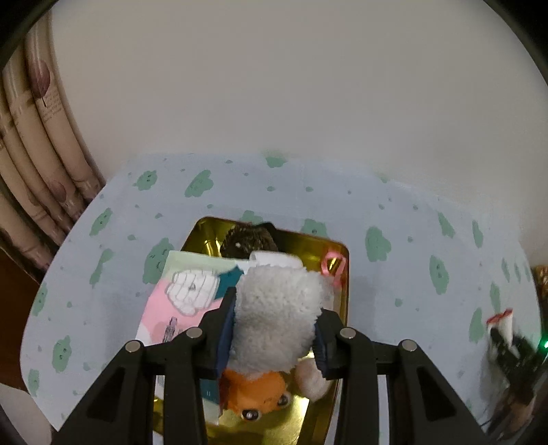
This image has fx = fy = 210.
How far apart, point to point, are the surface at (x=107, y=236) and the surface at (x=200, y=160)? Tell me briefly.
=> Looks like 22.8 cm.
Where along the depth axis is the surface at (x=200, y=160), counting from the camera? Tell me briefly.
=> Estimated at 38.2 cm.
Checking: how far is the surface at (x=90, y=253) from the surface at (x=345, y=171)? Tell me briefly.
=> Approximately 47.1 cm.
Can you tell me whether the surface at (x=90, y=253) or the surface at (x=345, y=171) is closer to the camera? Answer in a sentence.
=> The surface at (x=90, y=253) is nearer.
